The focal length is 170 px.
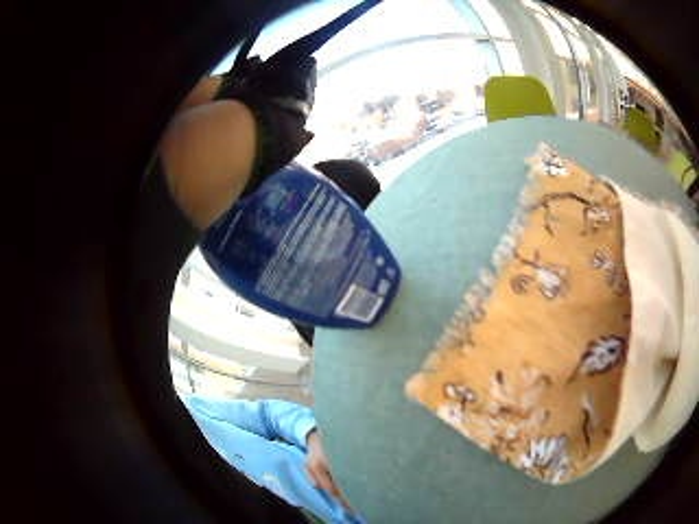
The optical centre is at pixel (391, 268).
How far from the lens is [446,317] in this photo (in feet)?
0.455

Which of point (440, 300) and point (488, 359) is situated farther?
point (440, 300)

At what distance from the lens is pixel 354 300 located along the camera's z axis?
0.139 meters

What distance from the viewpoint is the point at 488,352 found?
0.335ft

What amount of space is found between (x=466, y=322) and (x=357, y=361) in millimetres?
125

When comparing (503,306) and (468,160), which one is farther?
(468,160)

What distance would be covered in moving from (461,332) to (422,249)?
0.102m

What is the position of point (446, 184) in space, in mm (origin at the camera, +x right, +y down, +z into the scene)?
(80, -120, 215)

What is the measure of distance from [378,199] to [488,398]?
1.104 ft

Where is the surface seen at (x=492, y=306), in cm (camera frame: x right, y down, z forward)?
(8.1, 3.1, 11.7)

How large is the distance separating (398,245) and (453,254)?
0.079m

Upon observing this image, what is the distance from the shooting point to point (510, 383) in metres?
0.082

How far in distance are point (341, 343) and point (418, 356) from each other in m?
0.110

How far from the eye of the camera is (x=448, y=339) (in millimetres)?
124

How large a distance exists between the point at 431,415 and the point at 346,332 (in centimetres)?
14.0

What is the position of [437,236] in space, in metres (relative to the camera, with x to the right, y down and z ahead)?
(0.054, -0.036, 0.184)

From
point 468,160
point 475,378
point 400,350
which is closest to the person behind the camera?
point 475,378

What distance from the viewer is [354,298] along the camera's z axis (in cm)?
13.8

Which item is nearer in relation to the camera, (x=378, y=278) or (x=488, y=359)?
(x=488, y=359)

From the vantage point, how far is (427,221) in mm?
205

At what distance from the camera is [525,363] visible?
0.271 ft

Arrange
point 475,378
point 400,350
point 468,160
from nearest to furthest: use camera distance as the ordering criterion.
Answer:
point 475,378 → point 400,350 → point 468,160

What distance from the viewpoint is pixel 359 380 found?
154 millimetres
